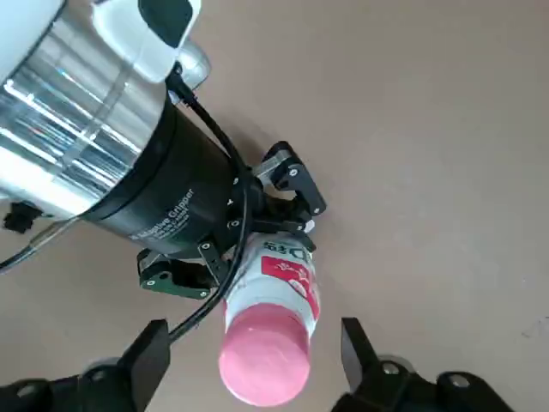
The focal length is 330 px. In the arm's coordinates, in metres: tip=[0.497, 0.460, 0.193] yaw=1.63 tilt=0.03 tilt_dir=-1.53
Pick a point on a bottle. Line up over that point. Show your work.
Bottle: pixel (273, 304)
Going straight down, the gripper lands at: (257, 323)
Offset right in the image ~ 0.007 m
Offset up in the image ~ 0.007 m
Image right, in the arm's axes = (cos(yaw), sin(yaw)) = (cos(1.63), sin(1.63)) = (-0.059, 0.998)
Image up, in the arm's axes = (-sin(yaw), cos(yaw)) = (-0.998, -0.059)
Move = offset right * image right + offset up * image up = 0.007 * (-0.059, 0.998) + 0.007 * (-0.998, -0.059) = (-0.007, 0.007) m
New position = tip + move = (0.497, 0.460) + (-0.007, 0.007) = (0.490, 0.467) m
Length of the move = sqrt((-0.007)**2 + 0.007**2) = 0.010 m
Lined up to begin with (within 0.02 m)? 0.010 < 0.02, so yes
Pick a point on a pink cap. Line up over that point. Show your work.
Pink cap: pixel (263, 360)
Going straight down, the gripper lands at: (257, 323)
Offset right in the image ~ 0.003 m
Offset up in the image ~ -0.009 m
Image right, in the arm's axes = (cos(yaw), sin(yaw)) = (cos(1.63), sin(1.63)) = (-0.059, 0.998)
Image up, in the arm's axes = (-sin(yaw), cos(yaw)) = (-0.998, -0.059)
Move = offset right * image right + offset up * image up = 0.003 * (-0.059, 0.998) + (-0.009) * (-0.998, -0.059) = (0.009, 0.004) m
New position = tip + move = (0.497, 0.460) + (0.009, 0.004) = (0.506, 0.464) m
Length of the move = sqrt(0.009**2 + 0.004**2) = 0.010 m
Lined up to begin with (within 0.02 m)? 0.010 < 0.02, so yes
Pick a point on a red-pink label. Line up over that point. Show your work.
Red-pink label: pixel (290, 272)
Going straight down, the gripper lands at: (257, 323)
Offset right in the image ~ 0.016 m
Offset up in the image ~ 0.013 m
Image right, in the arm's axes = (cos(yaw), sin(yaw)) = (cos(1.63), sin(1.63)) = (-0.059, 0.998)
Image up, in the arm's axes = (-sin(yaw), cos(yaw)) = (-0.998, -0.059)
Move = offset right * image right + offset up * image up = 0.016 * (-0.059, 0.998) + 0.013 * (-0.998, -0.059) = (-0.014, 0.015) m
New position = tip + move = (0.497, 0.460) + (-0.014, 0.015) = (0.483, 0.475) m
Length of the move = sqrt((-0.014)**2 + 0.015**2) = 0.021 m
Lined up to begin with (within 0.02 m)? 0.021 >= 0.02, so no
